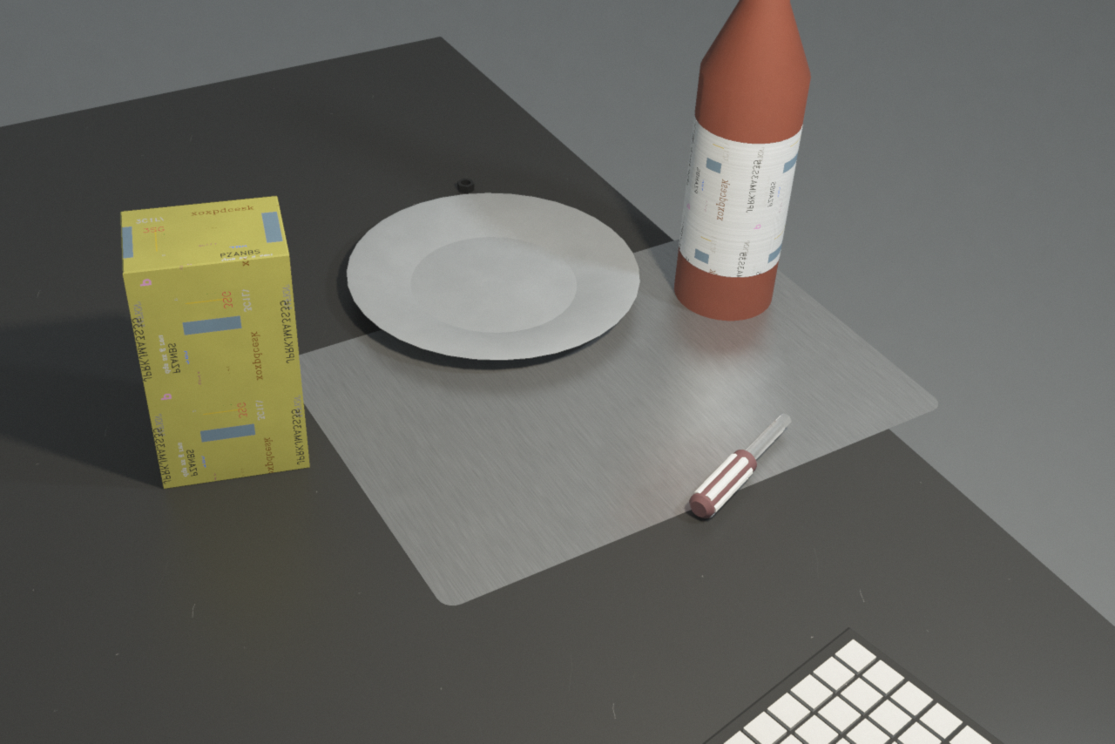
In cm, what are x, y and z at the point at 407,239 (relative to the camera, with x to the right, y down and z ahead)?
(-11.8, -10.4, 106.3)

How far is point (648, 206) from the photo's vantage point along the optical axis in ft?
7.661

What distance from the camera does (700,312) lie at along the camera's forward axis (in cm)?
101.7

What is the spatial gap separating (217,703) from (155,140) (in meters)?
0.623

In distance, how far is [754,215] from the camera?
3.141ft

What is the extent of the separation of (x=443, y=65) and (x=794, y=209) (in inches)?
45.32

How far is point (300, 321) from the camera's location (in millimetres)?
991

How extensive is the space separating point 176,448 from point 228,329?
0.094 m

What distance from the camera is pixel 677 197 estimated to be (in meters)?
2.364

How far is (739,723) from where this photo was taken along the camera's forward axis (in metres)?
0.712

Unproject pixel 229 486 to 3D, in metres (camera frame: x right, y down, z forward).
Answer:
(-0.207, 0.072, 0.854)

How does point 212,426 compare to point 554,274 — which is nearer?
point 212,426

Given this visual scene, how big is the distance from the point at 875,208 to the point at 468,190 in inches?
54.48

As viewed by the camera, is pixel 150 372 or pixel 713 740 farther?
pixel 150 372

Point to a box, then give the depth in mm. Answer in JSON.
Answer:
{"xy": [216, 338], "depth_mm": 789}

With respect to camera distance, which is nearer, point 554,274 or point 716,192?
point 716,192

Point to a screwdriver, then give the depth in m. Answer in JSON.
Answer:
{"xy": [733, 472], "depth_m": 0.857}

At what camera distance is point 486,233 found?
1084 millimetres

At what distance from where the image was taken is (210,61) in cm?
269.2
